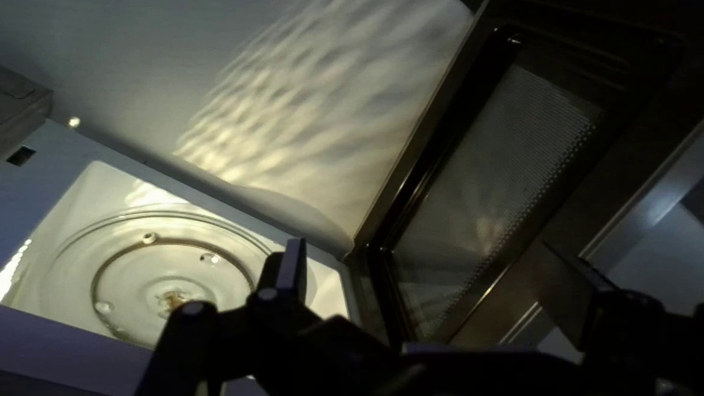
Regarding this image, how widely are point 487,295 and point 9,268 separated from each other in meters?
0.300

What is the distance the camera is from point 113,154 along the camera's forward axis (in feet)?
1.268

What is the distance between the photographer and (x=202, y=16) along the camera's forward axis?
1.177 feet

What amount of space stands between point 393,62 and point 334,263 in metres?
0.240

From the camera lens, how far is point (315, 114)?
0.425 meters

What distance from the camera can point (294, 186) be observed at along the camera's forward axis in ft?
1.530

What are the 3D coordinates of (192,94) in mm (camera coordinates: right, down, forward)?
(-154, -100, 392)

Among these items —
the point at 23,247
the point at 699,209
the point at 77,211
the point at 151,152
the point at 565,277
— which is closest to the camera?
the point at 565,277

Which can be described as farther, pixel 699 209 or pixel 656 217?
pixel 699 209

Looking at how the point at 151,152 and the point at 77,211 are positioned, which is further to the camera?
the point at 151,152

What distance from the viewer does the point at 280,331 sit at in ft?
0.325

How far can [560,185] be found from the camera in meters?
0.250

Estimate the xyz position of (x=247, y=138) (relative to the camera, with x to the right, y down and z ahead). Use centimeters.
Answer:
(-10.9, -6.2, 42.5)

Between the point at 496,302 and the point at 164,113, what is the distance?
1.118 feet

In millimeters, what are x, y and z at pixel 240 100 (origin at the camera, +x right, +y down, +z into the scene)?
(-111, -96, 403)

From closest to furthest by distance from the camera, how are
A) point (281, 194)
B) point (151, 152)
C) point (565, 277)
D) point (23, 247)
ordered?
1. point (565, 277)
2. point (23, 247)
3. point (151, 152)
4. point (281, 194)

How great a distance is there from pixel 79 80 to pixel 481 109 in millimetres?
370

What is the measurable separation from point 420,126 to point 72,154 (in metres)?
0.327

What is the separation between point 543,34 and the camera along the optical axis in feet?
1.017

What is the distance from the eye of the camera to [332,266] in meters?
0.490

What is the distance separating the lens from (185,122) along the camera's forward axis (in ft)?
1.326

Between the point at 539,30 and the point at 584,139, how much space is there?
110mm

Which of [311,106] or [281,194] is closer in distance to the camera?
[311,106]
